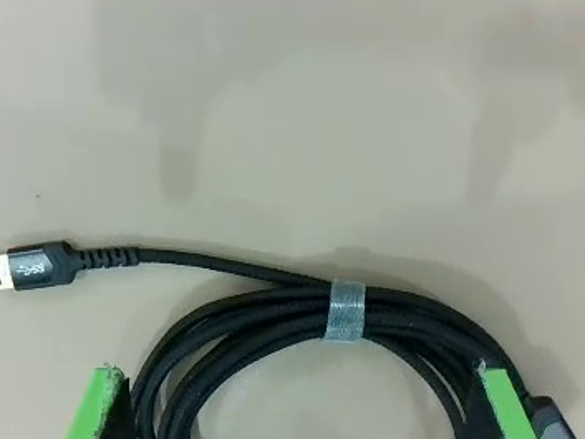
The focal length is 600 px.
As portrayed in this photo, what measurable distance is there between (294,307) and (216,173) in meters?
0.047

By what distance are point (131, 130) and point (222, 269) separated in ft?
0.170

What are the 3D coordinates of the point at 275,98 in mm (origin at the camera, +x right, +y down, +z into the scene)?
(-5, -35, 173)

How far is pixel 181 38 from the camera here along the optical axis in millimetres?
168

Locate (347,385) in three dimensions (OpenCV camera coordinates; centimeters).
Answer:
(1.9, 5.8, 20.6)

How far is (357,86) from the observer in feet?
0.564

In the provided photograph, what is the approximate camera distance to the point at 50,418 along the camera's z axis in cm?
21.5

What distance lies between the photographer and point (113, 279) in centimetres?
19.4

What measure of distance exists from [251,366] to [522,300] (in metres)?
0.097

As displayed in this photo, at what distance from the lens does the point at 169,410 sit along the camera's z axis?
193 millimetres

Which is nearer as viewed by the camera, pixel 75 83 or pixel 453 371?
pixel 75 83

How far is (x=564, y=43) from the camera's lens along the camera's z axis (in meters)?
0.165

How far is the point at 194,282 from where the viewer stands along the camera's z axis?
0.194 metres

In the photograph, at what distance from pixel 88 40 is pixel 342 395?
14.6 cm

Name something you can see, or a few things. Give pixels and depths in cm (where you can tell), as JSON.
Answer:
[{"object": "USB plug", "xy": [17, 272], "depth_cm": 18.5}, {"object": "coiled cable", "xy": [342, 313]}]

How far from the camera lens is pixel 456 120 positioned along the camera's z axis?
0.572 feet

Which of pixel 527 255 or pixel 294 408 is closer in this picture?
pixel 527 255

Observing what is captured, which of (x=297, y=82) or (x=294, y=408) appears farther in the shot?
(x=294, y=408)
